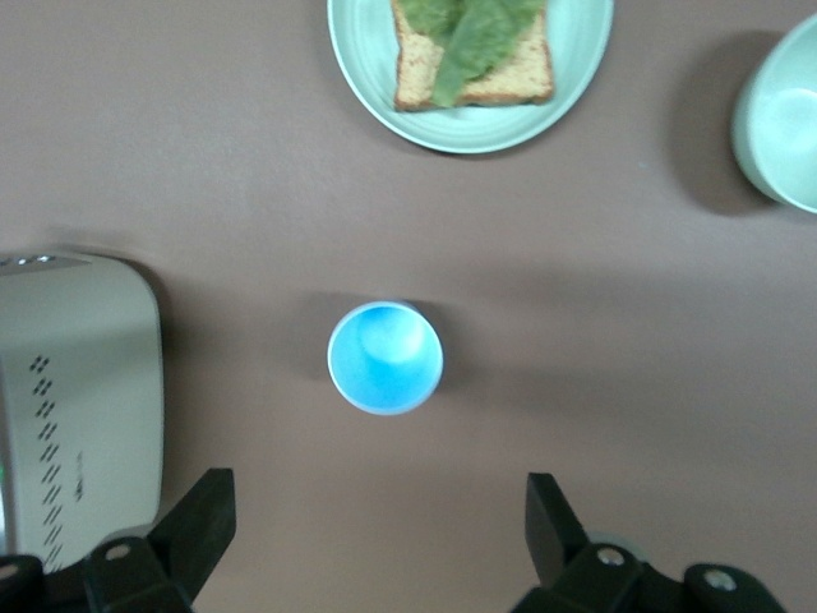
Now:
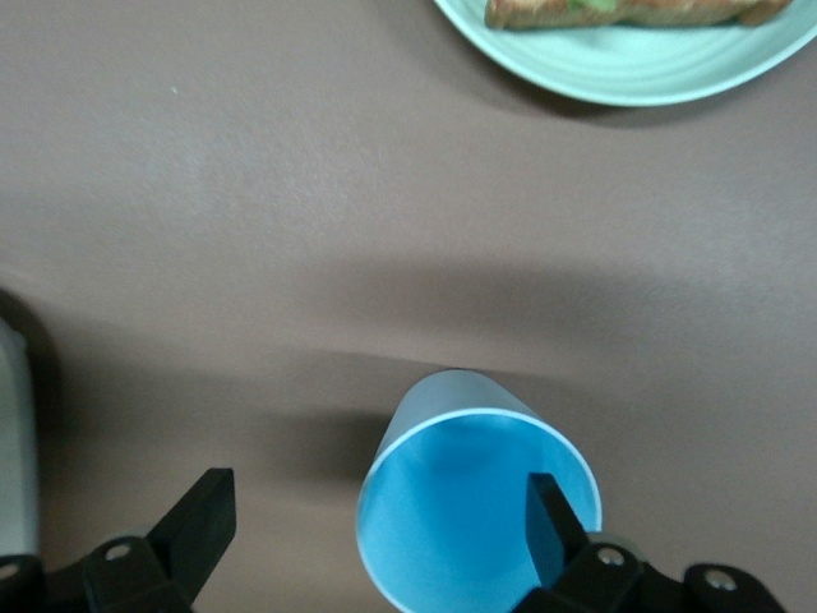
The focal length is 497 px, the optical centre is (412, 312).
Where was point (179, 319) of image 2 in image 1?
[236, 277]
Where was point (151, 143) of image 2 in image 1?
[218, 179]
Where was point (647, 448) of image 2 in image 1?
[507, 344]
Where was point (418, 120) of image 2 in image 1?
[363, 161]
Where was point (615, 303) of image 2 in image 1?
[481, 259]
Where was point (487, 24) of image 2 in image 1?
[395, 109]
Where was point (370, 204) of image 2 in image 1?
[339, 209]
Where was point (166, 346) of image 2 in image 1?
[229, 292]
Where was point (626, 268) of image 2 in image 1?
[485, 239]
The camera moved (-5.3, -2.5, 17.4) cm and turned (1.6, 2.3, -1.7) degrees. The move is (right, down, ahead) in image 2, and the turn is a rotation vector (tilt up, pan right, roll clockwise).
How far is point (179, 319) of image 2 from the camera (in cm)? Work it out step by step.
Same point in image 1: (236, 277)
Lens distortion: small
Without the rotation = (236, 277) rotated by (-1.6, -2.3, 1.7) degrees = (214, 285)
Parallax in x = 214 - 179 = 35 px
Pixels from centre = 214 - 412 = -198 px
Depth = (focal length * move right - pixels from centre * move ahead) / parallax = (497 * (-5.3) - (-198) * 17.4) / 35 = (-2634.1 - (-3445.2)) / 35 = 811.1 / 35 = 23.2 cm
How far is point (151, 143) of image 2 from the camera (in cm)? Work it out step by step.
Same point in image 1: (218, 179)
Lens distortion: small
Without the rotation = (218, 179) rotated by (-1.6, -2.3, 1.7) degrees = (200, 186)
Parallax in x = 200 - 151 = 49 px
Pixels from centre = 200 - 412 = -212 px
Depth = (focal length * move right - pixels from centre * move ahead) / parallax = (497 * (-5.3) - (-212) * 17.4) / 49 = (-2634.1 - (-3688.8)) / 49 = 1054.7 / 49 = 21.5 cm
